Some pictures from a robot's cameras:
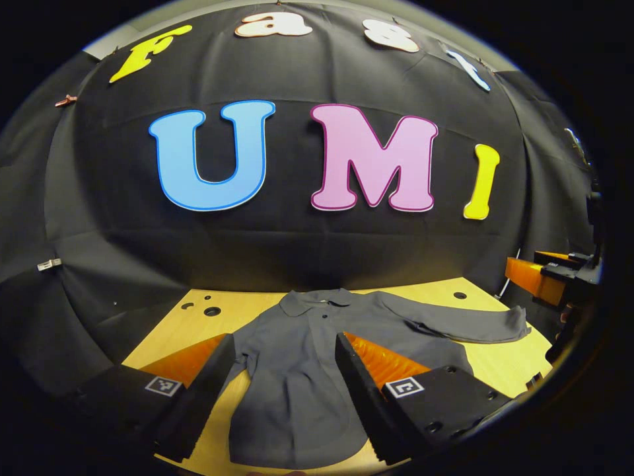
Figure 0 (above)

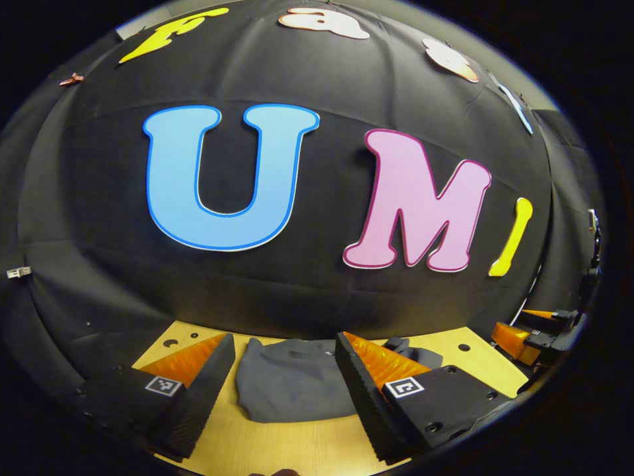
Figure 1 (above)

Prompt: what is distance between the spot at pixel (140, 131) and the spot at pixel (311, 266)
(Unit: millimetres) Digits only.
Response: 484

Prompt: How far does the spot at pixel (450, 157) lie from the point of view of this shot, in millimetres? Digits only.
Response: 365

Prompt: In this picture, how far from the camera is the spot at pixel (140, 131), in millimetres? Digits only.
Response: 263

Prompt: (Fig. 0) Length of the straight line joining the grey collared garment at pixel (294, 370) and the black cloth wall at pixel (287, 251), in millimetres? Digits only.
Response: 354

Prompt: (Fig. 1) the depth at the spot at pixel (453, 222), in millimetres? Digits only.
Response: 414

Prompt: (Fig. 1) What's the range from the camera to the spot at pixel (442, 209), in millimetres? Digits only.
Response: 400

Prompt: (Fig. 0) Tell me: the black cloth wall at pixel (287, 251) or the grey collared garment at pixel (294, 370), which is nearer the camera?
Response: grey collared garment

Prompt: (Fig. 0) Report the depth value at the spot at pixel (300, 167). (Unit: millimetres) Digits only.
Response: 483

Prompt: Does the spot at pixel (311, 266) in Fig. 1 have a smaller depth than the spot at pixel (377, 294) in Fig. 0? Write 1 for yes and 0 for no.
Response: 1

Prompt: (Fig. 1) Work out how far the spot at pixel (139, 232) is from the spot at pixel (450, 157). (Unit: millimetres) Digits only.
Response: 696

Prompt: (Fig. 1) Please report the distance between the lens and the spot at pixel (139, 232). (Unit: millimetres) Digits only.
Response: 331

